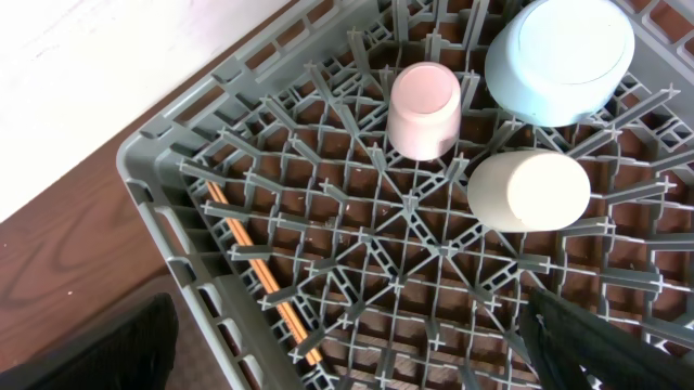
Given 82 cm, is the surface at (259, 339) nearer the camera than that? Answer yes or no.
Yes.
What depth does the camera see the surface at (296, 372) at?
37.2 cm.
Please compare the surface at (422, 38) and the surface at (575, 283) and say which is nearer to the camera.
The surface at (575, 283).
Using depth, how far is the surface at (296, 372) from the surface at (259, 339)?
5.6 cm.
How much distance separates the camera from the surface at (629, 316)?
32.6 cm.
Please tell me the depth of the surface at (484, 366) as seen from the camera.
34.4 cm.
